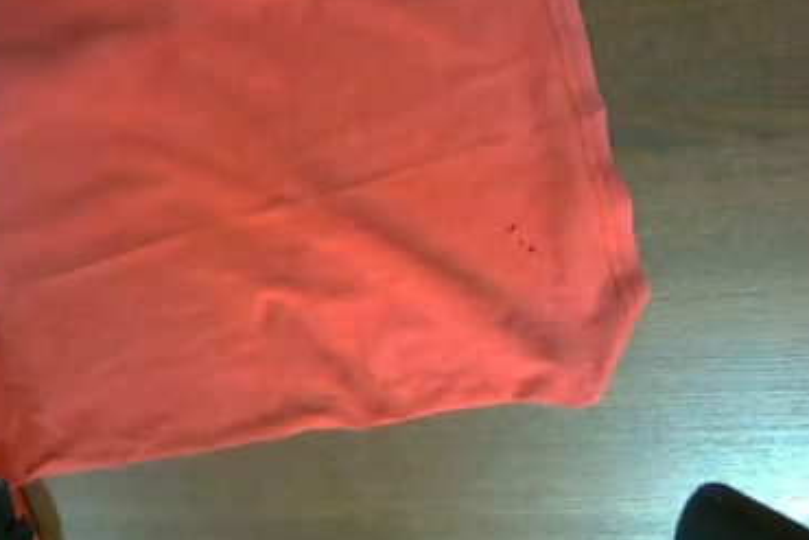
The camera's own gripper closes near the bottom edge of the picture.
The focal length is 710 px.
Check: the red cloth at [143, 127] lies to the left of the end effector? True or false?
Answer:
True.
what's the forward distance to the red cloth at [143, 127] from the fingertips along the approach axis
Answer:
Approximately 295 millimeters.
